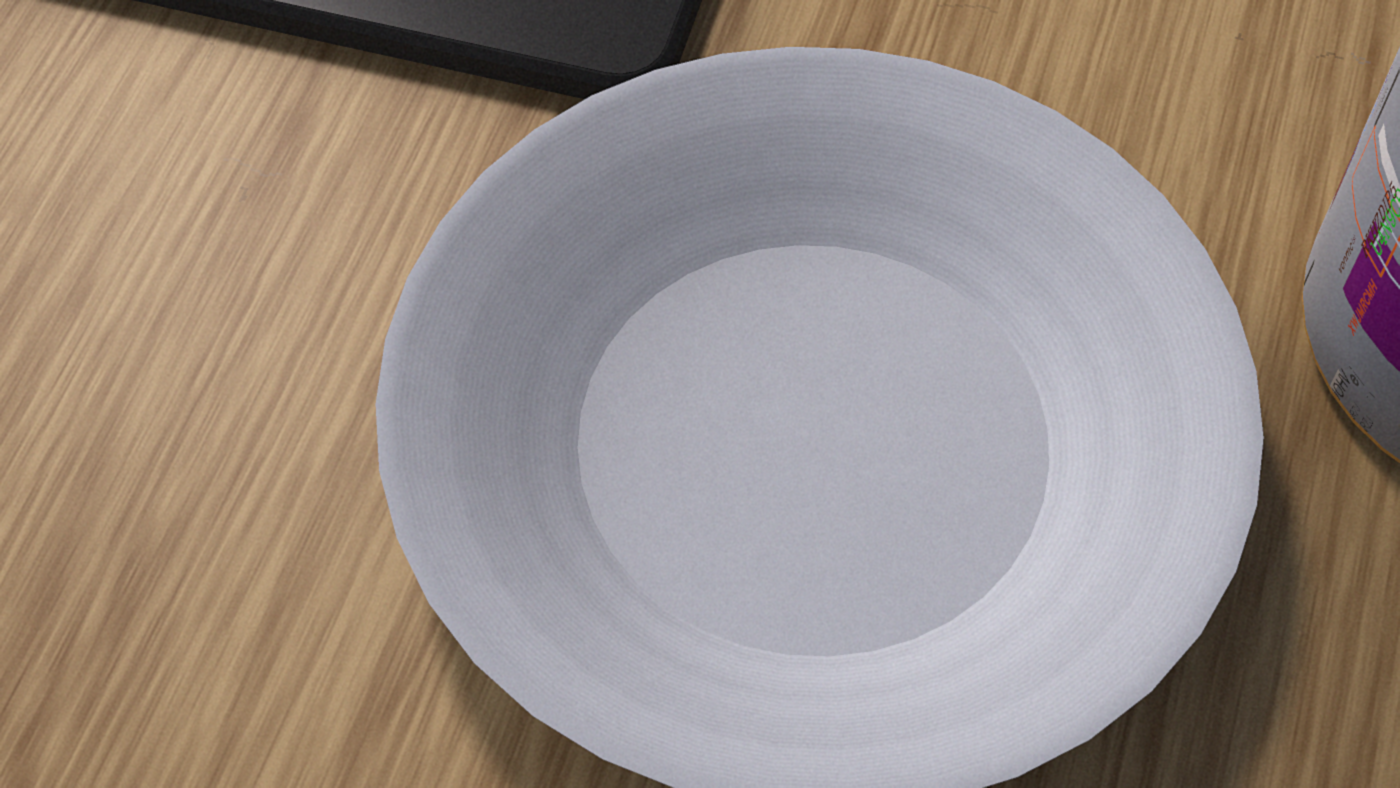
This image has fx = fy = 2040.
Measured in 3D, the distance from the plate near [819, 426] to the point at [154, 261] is 12.3 cm.
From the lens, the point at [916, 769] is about 29.4 cm away.
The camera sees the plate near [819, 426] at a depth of 34.0 cm.
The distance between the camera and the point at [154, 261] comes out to 36.3 cm.
